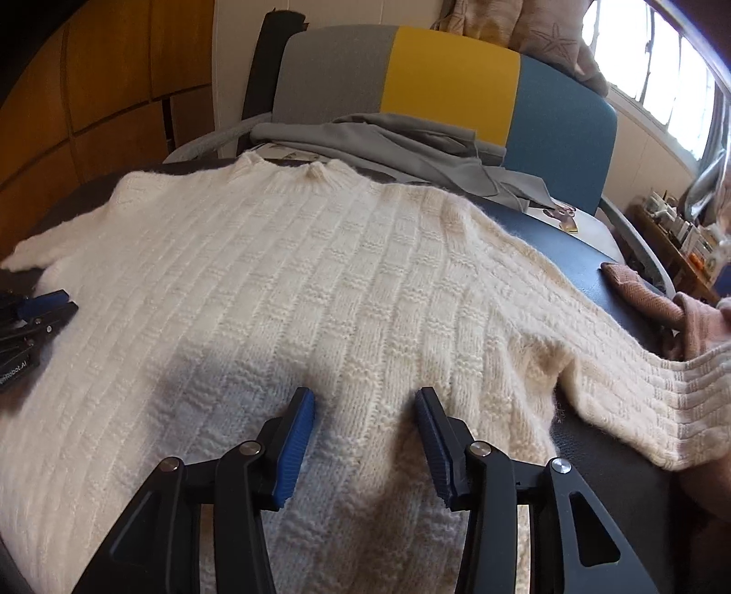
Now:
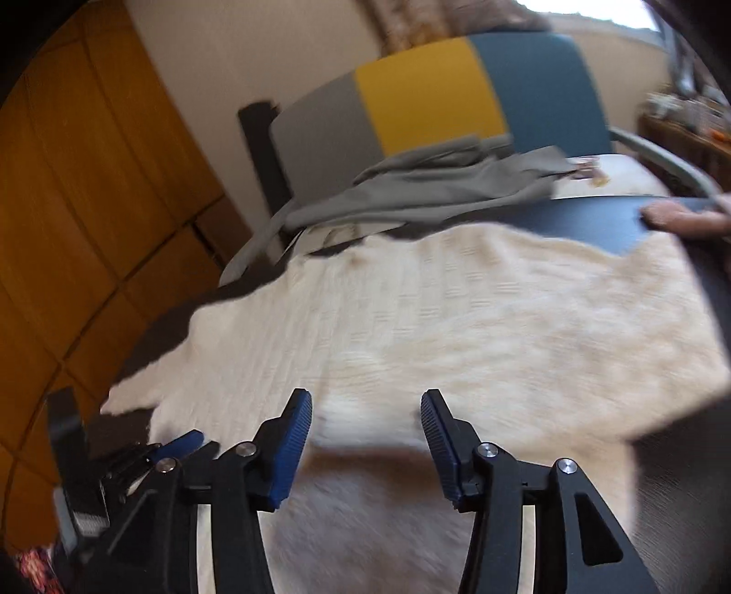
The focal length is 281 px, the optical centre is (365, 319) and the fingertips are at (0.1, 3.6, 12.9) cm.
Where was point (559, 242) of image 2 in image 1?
[526, 246]
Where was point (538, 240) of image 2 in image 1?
[505, 234]
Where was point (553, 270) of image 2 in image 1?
[512, 266]
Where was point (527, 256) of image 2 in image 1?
[488, 241]
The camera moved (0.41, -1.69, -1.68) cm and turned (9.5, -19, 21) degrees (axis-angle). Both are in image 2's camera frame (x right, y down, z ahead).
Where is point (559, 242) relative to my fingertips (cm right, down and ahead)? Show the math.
Match in image 1: (526, 246)
Lens distortion: too large to triangulate
Depth by eye ≈ 19.6 cm
Right of the camera ≈ 17.1 cm
Down from the camera ≈ -6.7 cm
Offset = (right, down, depth) - fingertips = (17.1, -6.7, 19.6) - (0.1, 3.6, 12.9) = (17.0, -10.3, 6.7) cm
Would the fingertips close on that exact spot? no
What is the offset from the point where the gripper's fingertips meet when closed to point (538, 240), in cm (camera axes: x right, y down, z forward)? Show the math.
Match in image 1: (505, 234)
Lens distortion: too large to triangulate
Depth by eye ≈ 20.8 cm
Right of the camera ≈ 15.4 cm
Down from the camera ≈ -7.0 cm
Offset = (right, down, depth) - fingertips = (15.4, -7.0, 20.8) - (0.1, 3.6, 12.9) = (15.3, -10.6, 7.9) cm
Would the fingertips close on that exact spot? no
